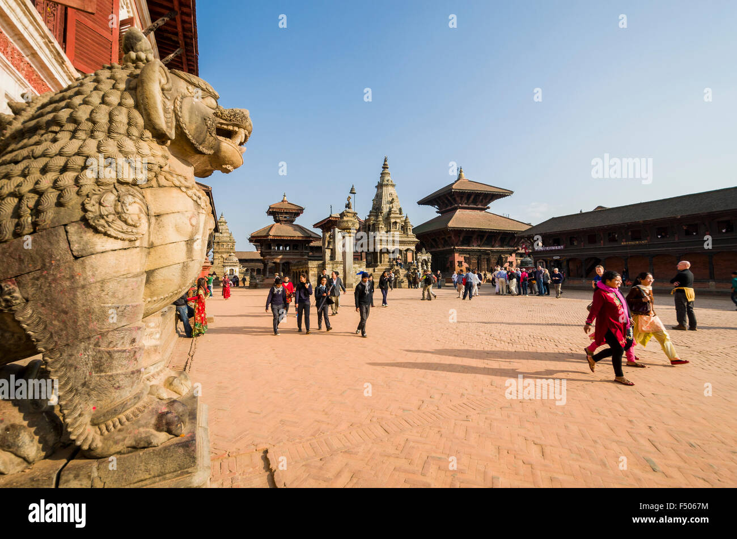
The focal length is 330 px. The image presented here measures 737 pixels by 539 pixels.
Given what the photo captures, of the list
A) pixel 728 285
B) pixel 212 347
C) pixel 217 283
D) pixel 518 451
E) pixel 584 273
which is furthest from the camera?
pixel 217 283

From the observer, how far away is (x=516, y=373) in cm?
550

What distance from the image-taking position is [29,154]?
2061 millimetres

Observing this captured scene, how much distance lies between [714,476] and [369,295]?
22.2ft

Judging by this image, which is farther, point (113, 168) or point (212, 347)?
point (212, 347)

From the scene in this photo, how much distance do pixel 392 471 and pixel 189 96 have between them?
11.4ft

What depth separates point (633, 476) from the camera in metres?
2.73

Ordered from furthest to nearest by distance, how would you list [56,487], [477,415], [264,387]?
[264,387] → [477,415] → [56,487]

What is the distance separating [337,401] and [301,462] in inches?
55.8

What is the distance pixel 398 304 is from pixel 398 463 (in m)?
14.0

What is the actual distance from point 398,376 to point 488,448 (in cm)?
229

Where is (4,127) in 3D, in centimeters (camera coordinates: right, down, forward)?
(-256, -100, 232)

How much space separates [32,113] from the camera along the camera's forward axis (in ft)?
7.77

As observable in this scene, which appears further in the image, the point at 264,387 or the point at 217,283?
the point at 217,283

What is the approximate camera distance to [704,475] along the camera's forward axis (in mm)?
2756

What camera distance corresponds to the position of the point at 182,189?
8.07ft

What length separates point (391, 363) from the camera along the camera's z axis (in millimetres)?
6141

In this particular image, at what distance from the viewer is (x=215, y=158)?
287 cm

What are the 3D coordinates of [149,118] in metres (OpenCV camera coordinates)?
(-1.51, -1.05, 2.28)

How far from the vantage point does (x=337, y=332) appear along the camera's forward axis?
368 inches

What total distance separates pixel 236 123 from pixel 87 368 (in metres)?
2.18

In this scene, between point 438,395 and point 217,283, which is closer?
point 438,395

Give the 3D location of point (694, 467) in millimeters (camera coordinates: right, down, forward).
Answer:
(2839, 1724, 2871)
